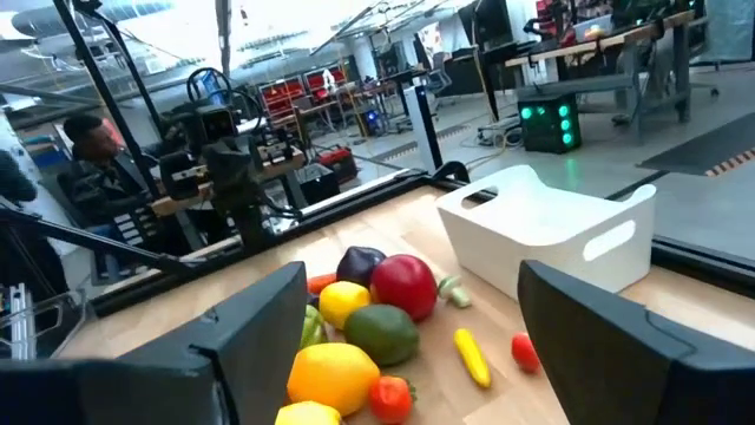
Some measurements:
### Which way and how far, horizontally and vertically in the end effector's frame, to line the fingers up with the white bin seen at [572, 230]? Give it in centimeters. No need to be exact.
The gripper should go 15 centimeters to the right and 6 centimeters down.

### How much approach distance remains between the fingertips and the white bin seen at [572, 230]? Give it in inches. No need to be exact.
The white bin seen at [572, 230]: 7 inches.

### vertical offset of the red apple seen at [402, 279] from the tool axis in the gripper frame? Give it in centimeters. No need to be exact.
The gripper's vertical error to the red apple seen at [402, 279], expressed in its own frame, is 14 centimeters down.

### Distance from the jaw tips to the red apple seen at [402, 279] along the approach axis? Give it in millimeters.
About 237 millimeters.

